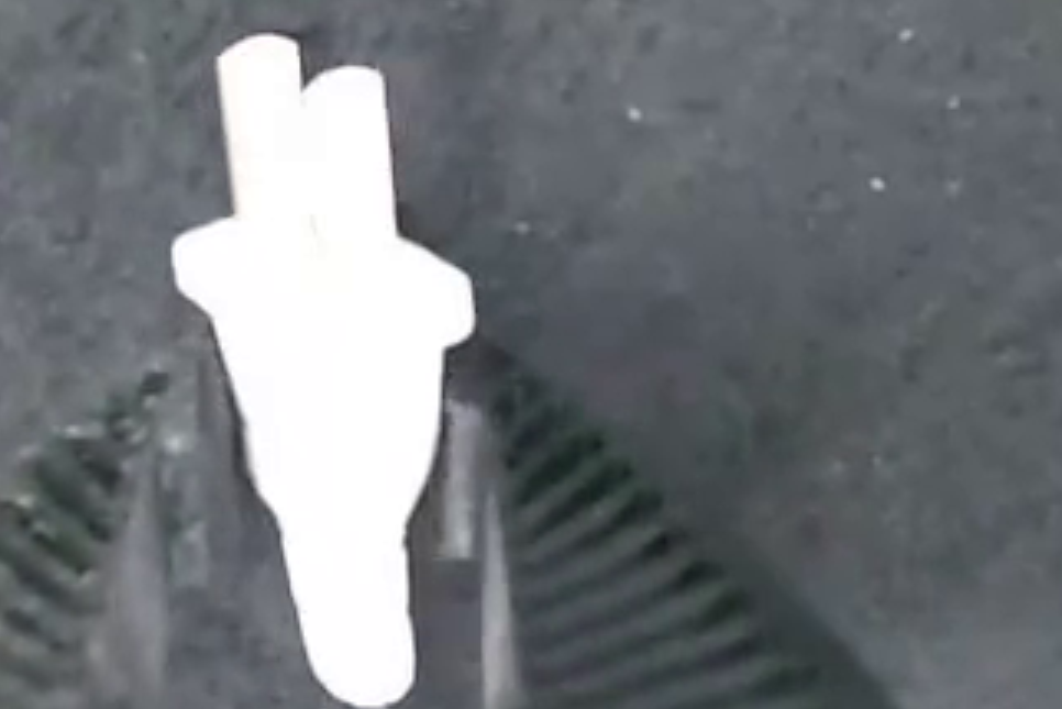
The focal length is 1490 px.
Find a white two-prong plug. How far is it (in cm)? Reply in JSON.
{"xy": [318, 308], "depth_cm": 11.1}
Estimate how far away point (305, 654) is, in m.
0.128
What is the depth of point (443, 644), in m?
0.130
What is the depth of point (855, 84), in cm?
11.4
